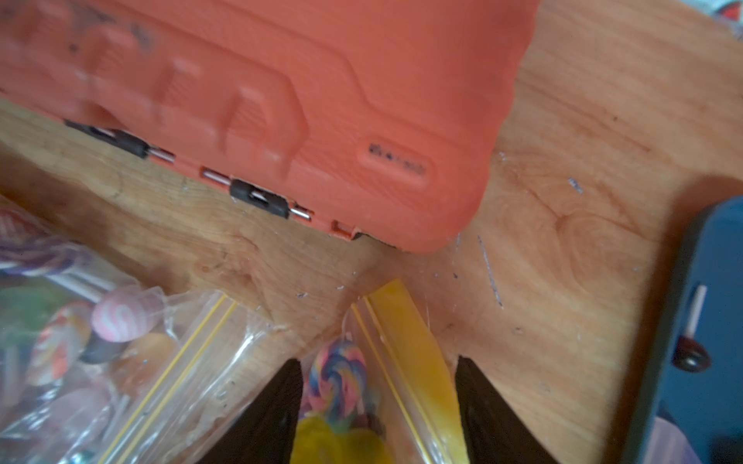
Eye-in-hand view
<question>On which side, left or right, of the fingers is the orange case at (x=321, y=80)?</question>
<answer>Horizontally, the orange case at (x=321, y=80) is offset from the gripper to the left.</answer>
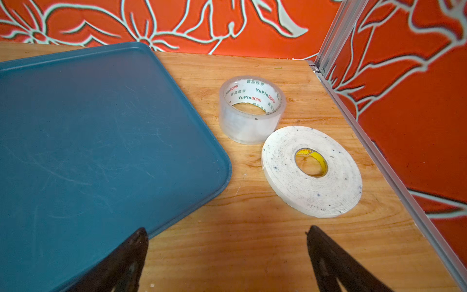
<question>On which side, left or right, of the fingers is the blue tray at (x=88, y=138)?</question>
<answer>Horizontally, the blue tray at (x=88, y=138) is offset from the gripper to the left.</answer>
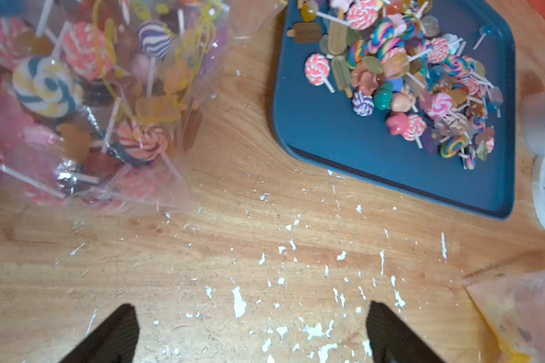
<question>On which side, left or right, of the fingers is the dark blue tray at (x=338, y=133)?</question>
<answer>Horizontally, the dark blue tray at (x=338, y=133) is offset from the gripper to the right.</answer>
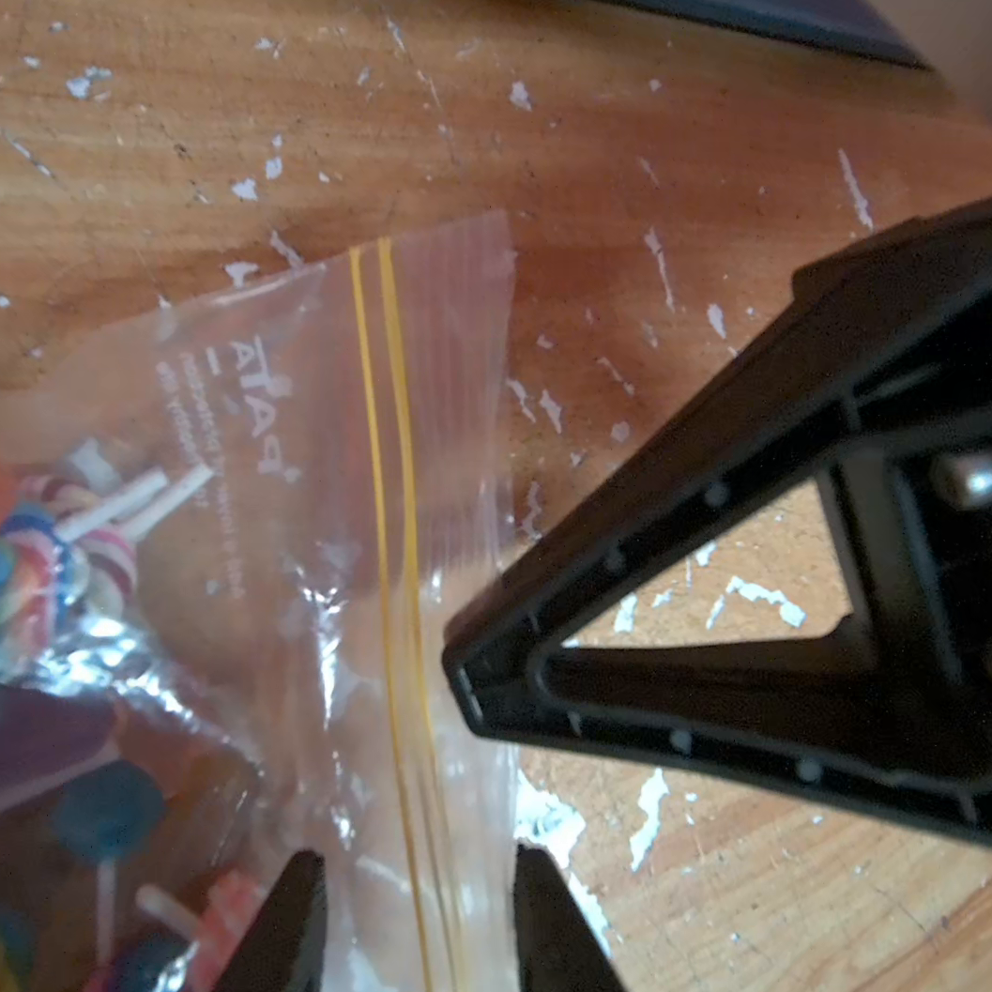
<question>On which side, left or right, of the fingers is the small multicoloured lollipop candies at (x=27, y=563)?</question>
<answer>Horizontally, the small multicoloured lollipop candies at (x=27, y=563) is offset from the gripper to the left.</answer>
